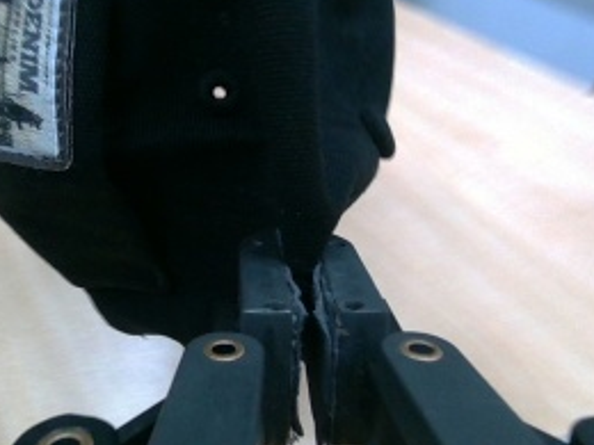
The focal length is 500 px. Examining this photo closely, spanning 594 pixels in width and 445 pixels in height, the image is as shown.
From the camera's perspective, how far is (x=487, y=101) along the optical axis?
0.445 m

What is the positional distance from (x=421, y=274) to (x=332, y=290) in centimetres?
19.7

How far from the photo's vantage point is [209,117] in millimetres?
91

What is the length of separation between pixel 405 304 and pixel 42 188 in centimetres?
20.0

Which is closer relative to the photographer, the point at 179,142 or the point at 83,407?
the point at 179,142

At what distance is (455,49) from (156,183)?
499mm

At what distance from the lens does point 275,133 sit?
0.284 ft

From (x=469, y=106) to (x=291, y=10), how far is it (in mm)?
387

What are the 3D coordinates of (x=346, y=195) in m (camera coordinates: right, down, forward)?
(0.010, -0.006, 0.104)

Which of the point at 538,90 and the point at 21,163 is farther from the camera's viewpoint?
the point at 538,90

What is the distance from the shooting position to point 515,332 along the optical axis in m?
0.254

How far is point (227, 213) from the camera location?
0.348 feet

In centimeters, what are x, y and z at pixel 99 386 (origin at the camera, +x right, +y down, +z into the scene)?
(-8.1, 6.8, 19.5)

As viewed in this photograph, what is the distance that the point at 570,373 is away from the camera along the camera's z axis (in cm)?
24.0

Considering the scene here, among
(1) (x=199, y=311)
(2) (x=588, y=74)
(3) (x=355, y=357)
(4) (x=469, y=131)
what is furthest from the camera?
(2) (x=588, y=74)

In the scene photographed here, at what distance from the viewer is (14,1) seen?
3.10 inches

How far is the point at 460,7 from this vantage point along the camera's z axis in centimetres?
142.7

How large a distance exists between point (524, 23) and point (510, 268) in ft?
4.141

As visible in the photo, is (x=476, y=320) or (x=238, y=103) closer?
(x=238, y=103)

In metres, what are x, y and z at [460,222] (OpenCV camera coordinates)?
(0.098, 0.000, 0.313)

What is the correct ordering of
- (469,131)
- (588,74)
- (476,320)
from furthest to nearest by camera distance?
1. (588,74)
2. (469,131)
3. (476,320)

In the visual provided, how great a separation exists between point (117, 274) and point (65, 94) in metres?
0.055

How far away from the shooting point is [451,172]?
353mm
